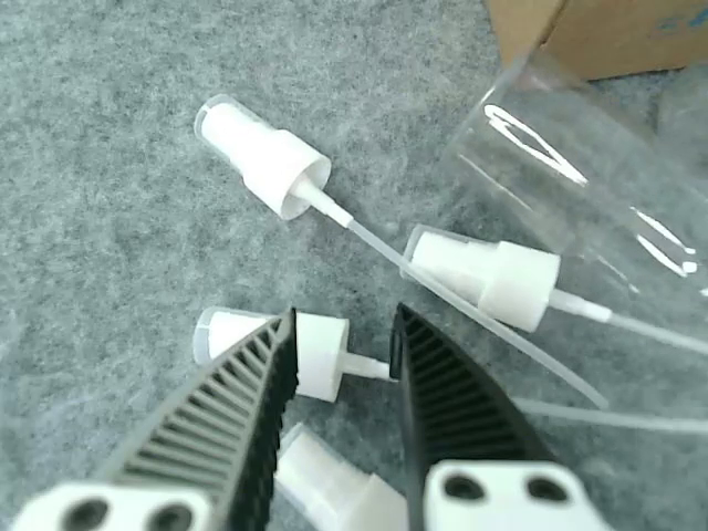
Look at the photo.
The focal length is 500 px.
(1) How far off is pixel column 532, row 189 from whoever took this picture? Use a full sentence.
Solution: Pixel column 532, row 189 has a depth from the camera of 15.9 cm.
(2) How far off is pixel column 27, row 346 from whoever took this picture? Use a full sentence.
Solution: Pixel column 27, row 346 has a depth from the camera of 17.5 cm.
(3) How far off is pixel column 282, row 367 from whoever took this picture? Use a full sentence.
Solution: Pixel column 282, row 367 has a depth from the camera of 11.7 cm.
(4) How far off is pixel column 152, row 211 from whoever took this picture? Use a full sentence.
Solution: Pixel column 152, row 211 has a depth from the camera of 18.6 cm.
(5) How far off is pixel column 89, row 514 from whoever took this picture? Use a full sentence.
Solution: Pixel column 89, row 514 has a depth from the camera of 7.0 cm.
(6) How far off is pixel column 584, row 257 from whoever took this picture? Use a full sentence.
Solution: Pixel column 584, row 257 has a depth from the camera of 15.1 cm.
